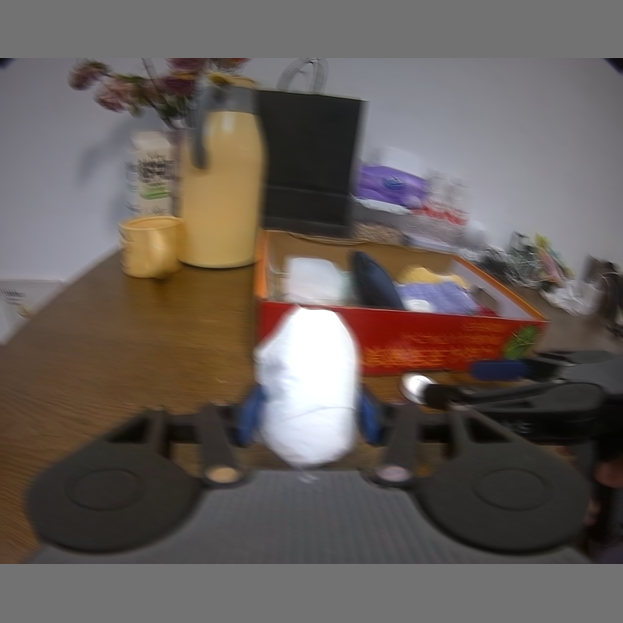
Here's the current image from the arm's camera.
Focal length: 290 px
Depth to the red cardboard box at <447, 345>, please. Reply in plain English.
I'd say 25.0 centimeters.
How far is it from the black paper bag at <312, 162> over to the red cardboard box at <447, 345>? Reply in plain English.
About 42.8 centimeters, straight-line.
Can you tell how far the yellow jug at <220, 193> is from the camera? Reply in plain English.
I'd say 38.5 centimeters.
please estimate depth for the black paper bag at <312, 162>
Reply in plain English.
Around 50.0 centimeters.
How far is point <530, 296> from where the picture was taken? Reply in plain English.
The depth is 59.0 centimeters.
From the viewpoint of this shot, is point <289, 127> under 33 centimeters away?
No
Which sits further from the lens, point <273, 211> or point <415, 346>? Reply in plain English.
I think point <273, 211>.
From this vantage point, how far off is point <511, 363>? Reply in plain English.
Estimated at 21.1 centimeters.
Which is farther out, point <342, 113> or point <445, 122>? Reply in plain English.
Point <445, 122>.
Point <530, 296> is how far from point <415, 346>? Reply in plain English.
My estimate is 59.2 centimeters.
